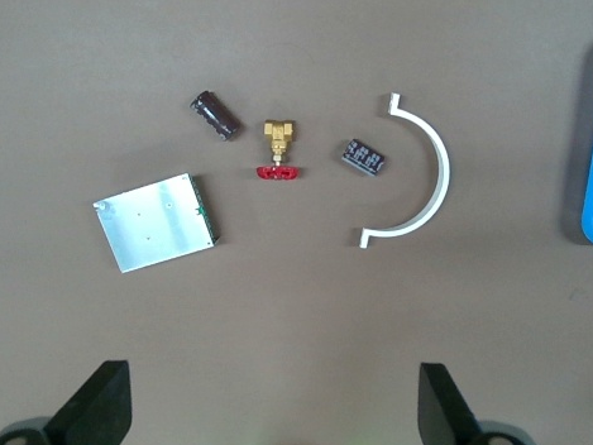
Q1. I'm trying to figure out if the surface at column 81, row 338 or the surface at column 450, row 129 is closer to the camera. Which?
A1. the surface at column 450, row 129

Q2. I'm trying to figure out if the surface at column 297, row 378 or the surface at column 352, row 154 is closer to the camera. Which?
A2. the surface at column 352, row 154

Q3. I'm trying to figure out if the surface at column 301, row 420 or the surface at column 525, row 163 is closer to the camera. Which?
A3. the surface at column 525, row 163

